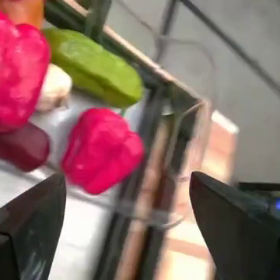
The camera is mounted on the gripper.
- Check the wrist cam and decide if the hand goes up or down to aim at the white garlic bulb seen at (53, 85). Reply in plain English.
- Up, in the camera frame.
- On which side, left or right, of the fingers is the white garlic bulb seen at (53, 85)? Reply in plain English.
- For the white garlic bulb seen at (53, 85), it's left.
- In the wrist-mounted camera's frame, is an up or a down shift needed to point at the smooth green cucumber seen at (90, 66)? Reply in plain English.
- It has to go up to point at the smooth green cucumber seen at (90, 66).
